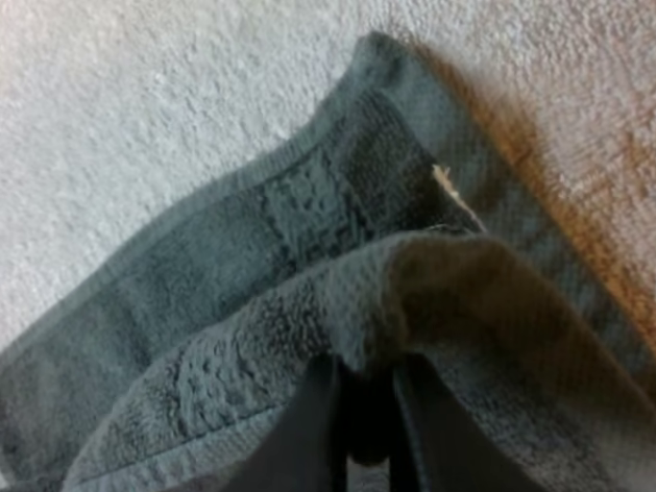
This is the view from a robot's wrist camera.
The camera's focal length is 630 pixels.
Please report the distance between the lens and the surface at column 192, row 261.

about 175 millimetres

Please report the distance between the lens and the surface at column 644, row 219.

about 154 millimetres

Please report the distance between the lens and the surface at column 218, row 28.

about 199 millimetres

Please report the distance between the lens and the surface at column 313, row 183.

about 153 millimetres

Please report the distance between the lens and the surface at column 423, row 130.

about 137 millimetres

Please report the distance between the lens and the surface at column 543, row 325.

about 128 millimetres

